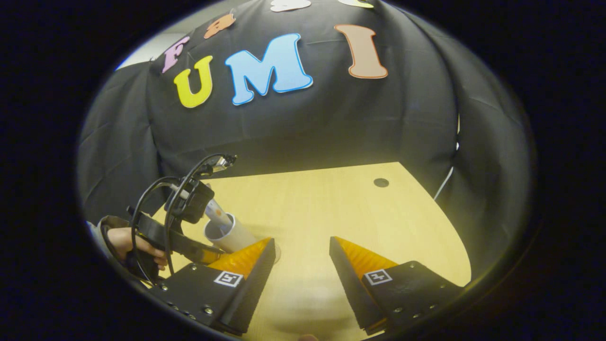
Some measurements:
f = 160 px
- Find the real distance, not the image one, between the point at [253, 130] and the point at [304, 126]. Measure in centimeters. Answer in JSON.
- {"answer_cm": 21.5}
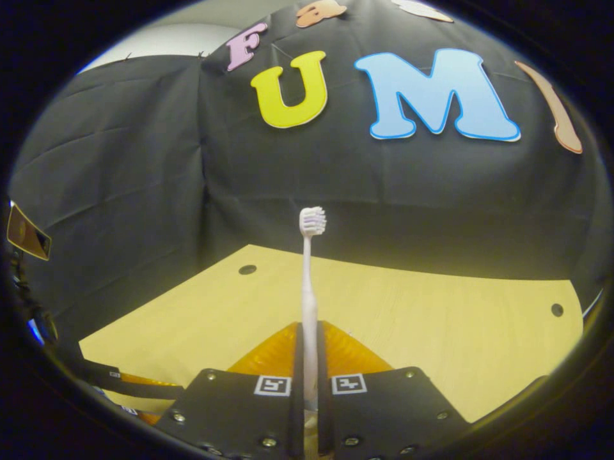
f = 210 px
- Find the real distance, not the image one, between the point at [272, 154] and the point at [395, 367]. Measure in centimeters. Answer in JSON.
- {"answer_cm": 70.3}
